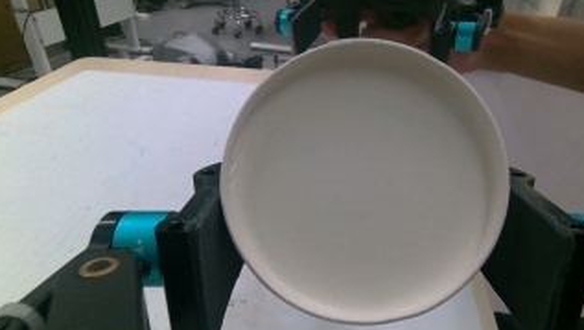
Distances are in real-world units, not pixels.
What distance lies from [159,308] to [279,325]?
0.075 meters

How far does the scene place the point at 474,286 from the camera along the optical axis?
269mm

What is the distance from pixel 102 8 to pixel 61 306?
8.477 ft

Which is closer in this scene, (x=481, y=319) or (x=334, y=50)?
(x=334, y=50)

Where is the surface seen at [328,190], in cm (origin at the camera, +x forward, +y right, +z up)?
(8.1, 0.8, -0.5)

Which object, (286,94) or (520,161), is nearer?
(286,94)

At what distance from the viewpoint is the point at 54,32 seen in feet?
6.634

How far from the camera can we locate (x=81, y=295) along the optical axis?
0.063m

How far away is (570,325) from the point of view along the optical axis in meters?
0.072

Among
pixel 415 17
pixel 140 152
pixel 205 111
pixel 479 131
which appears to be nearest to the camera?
pixel 479 131

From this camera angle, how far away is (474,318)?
0.246 metres

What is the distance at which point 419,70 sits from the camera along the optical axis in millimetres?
79

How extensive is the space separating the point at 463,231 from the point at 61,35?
2.356m

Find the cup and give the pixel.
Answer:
(362, 179)

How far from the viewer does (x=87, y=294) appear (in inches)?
2.48

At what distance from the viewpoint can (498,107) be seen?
215.9cm

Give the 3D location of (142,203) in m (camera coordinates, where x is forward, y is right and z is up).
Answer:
(0.347, -0.125, -0.033)

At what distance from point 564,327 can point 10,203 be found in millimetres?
394
